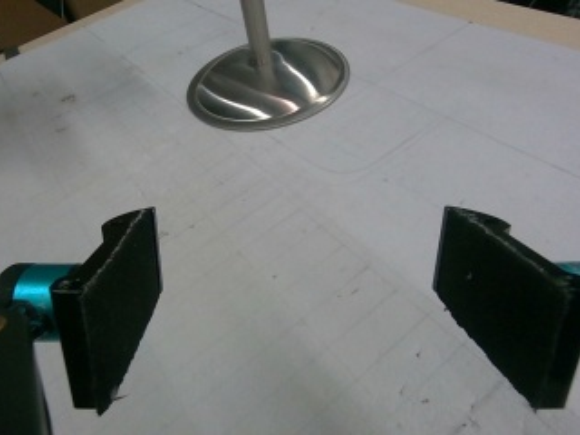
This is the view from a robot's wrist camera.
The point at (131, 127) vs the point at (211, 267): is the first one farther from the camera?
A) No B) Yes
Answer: B
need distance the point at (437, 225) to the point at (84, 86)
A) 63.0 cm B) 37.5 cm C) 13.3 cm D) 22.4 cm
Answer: B
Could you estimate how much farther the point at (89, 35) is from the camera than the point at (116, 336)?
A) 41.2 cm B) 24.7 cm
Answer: A
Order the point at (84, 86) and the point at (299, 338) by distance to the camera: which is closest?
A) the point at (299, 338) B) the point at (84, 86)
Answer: A
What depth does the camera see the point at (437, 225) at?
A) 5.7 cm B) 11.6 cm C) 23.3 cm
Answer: C
